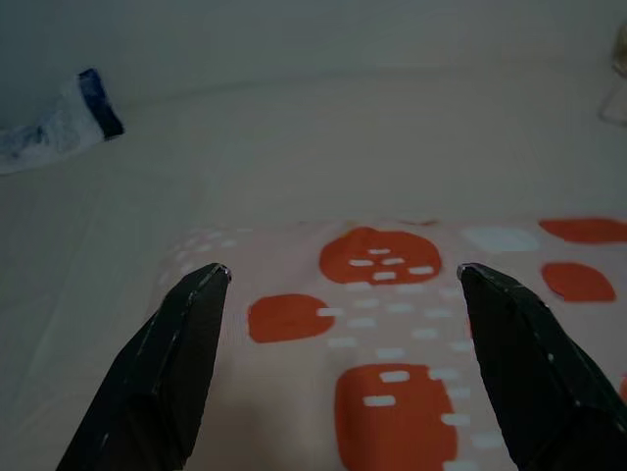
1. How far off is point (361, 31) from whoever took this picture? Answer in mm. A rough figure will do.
815 mm.
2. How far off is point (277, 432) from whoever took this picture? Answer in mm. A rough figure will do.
230 mm.
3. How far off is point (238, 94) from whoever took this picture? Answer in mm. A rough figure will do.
841 mm.
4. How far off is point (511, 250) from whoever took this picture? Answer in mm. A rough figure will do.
305 mm.
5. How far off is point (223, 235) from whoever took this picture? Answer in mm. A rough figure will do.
347 mm.
